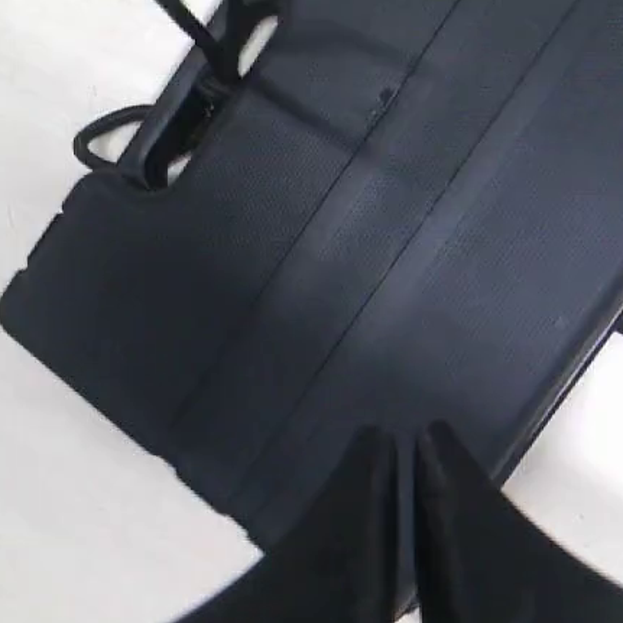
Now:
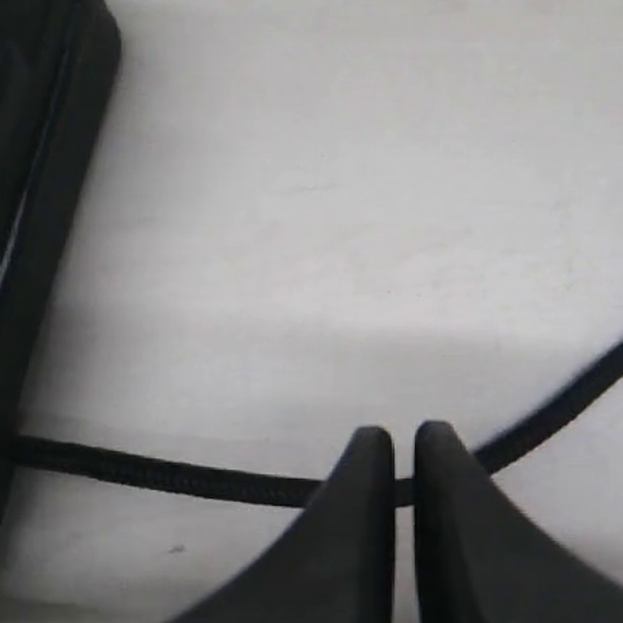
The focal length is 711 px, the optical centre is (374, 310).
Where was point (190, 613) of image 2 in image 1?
on the gripper
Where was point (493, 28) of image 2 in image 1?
out of view
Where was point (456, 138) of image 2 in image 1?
out of view
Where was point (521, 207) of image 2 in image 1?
out of view
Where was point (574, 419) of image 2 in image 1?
out of view
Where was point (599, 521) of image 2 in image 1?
out of view
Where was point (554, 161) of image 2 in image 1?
out of view
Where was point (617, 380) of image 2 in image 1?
out of view
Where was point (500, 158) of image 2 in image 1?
out of view
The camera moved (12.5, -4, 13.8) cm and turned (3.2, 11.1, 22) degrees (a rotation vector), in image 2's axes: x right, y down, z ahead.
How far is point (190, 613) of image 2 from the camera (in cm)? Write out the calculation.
Same point in image 1: it moves with the camera, so can't triangulate
Depth by eye ≈ 6.5 cm
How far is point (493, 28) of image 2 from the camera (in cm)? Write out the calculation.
Same point in image 1: out of view, so can't triangulate
Depth by eye ≈ 18.9 cm
